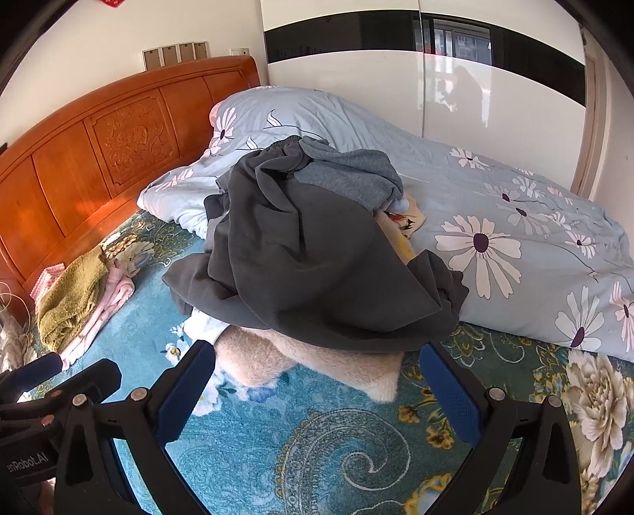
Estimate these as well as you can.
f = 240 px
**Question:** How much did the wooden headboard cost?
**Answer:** I can't tell its price from a photo.

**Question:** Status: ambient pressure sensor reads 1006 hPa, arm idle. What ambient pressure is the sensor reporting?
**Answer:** 1006 hPa

**Question:** Does the camera see the surface at column 321, row 192 from a shorter distance than the surface at column 211, row 359? (Y/N)
**Answer:** N

**Question:** i need the depth for the surface at column 367, row 456
Report lengths in mm. Leave out the unit.
**Answer:** 220

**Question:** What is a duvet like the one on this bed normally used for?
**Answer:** Keeping warm while sleeping

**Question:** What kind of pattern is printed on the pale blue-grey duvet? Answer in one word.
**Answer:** Floral

**Question:** How far does the camera sit from the daisy-print duvet @ column 515, row 221, in mm? Leave out the unit.
**Answer:** 428

